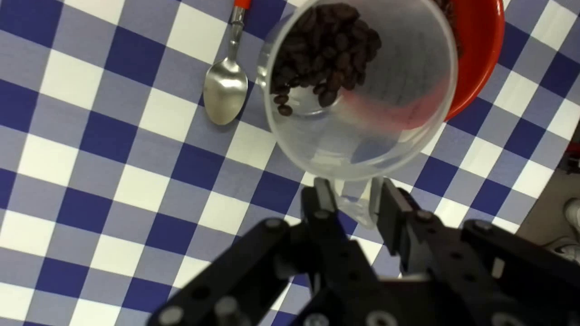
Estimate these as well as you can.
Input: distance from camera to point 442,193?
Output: ~409 mm
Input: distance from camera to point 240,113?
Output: ~341 mm
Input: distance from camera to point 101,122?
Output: ~321 mm
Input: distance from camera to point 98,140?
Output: ~324 mm
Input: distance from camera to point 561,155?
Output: ~425 mm
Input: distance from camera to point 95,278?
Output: ~362 mm
